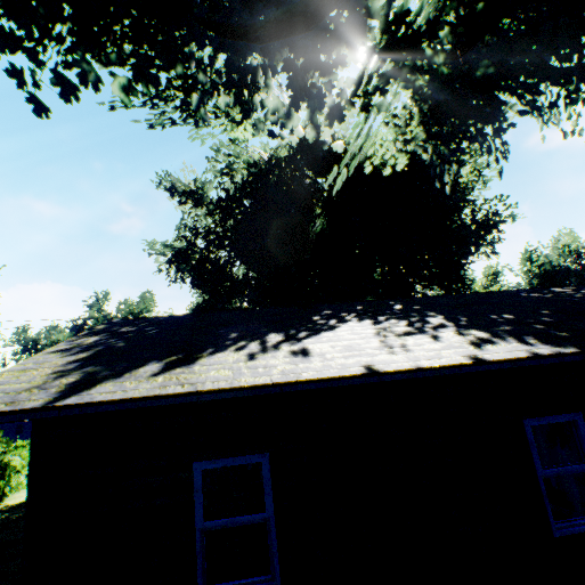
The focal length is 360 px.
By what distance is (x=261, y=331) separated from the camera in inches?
285

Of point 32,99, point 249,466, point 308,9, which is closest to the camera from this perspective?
point 308,9

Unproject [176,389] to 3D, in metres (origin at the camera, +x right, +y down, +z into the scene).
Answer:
(-1.29, 1.07, 3.97)

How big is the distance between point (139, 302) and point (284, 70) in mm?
76455

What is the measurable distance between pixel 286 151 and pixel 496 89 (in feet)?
58.7

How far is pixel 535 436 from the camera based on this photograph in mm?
9362

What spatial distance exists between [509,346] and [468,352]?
28.5 inches

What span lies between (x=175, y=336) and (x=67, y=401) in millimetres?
3383

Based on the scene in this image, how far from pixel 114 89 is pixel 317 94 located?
397 centimetres

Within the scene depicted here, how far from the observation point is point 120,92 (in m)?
6.06

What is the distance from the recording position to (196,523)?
15.5 feet

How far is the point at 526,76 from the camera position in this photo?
284 inches

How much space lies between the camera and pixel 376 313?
892cm

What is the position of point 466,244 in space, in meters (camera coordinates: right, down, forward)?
(9.74, -2.67, 21.04)

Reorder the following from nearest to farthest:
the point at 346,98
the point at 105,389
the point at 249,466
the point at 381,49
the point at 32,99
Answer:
1. the point at 105,389
2. the point at 381,49
3. the point at 346,98
4. the point at 32,99
5. the point at 249,466

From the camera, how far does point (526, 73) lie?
7.15m

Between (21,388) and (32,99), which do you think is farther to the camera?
(32,99)

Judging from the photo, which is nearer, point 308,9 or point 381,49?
point 308,9

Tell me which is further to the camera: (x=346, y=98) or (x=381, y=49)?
(x=346, y=98)

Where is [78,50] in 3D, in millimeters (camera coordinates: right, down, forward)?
(-3867, -4347, 6324)

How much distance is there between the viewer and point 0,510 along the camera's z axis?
46.3ft

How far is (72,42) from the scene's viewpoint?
7345 mm

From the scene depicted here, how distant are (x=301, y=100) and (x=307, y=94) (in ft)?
3.71
